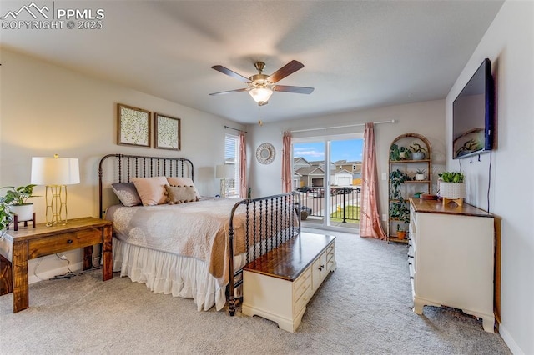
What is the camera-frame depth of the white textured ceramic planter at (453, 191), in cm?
233.4
